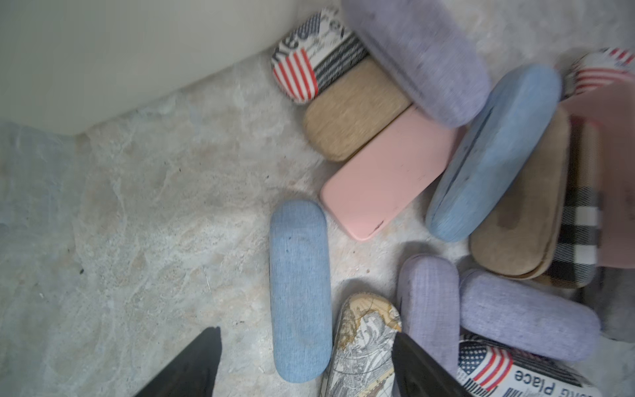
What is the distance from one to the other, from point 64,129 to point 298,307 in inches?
10.69

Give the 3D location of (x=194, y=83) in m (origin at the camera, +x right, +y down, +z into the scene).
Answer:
(-0.117, -0.120, 0.229)

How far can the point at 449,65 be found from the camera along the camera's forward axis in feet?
0.610

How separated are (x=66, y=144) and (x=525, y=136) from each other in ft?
1.411

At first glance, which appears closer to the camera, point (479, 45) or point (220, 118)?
point (220, 118)

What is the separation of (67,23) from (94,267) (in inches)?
7.52

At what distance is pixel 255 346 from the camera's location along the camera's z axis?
0.764 ft

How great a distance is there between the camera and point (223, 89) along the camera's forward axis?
0.232 meters

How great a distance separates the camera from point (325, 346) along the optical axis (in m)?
0.213

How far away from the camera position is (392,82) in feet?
0.687

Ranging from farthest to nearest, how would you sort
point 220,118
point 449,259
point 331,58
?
point 449,259 → point 220,118 → point 331,58

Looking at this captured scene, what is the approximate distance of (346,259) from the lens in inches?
9.52

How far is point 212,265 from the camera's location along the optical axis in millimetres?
229

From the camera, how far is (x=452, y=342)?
0.713 ft

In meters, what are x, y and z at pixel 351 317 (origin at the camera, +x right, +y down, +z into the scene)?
(0.042, 0.100, 0.216)

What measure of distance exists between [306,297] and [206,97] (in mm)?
213

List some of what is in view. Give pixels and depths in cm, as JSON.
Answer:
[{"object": "lone blue case", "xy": [299, 275], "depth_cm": 20.5}]

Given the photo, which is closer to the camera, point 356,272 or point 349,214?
point 349,214
